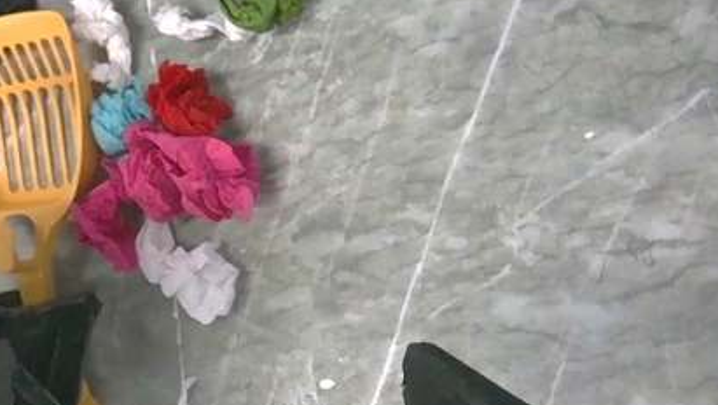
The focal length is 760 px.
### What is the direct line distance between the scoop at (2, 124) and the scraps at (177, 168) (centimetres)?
The Euclidean distance from the scoop at (2, 124) to the scraps at (177, 168) measures 14.0 centimetres.

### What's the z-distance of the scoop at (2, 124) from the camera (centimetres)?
From the lens, the scoop at (2, 124) is about 42.9 centimetres away.

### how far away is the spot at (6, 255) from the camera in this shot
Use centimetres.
The spot at (6, 255) appears at a camera distance of 38.9 centimetres.

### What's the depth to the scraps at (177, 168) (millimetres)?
Looking through the camera, the scraps at (177, 168) is about 368 millimetres away.

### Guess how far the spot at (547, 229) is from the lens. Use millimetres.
From the lens, the spot at (547, 229) is about 359 millimetres away.

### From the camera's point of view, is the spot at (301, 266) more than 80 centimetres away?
no

